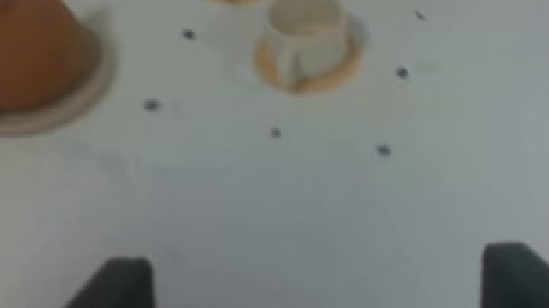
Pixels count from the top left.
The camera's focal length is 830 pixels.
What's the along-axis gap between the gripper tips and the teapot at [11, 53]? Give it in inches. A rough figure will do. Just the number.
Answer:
15
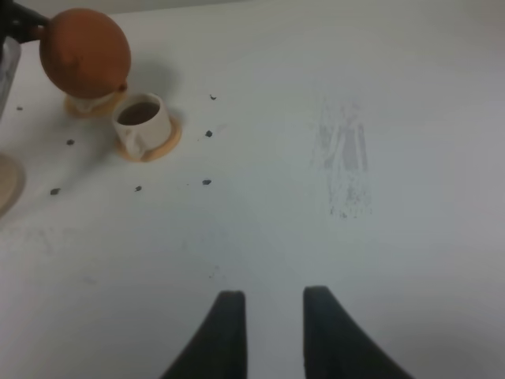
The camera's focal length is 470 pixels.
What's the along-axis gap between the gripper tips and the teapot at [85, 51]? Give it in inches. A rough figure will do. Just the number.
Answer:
14
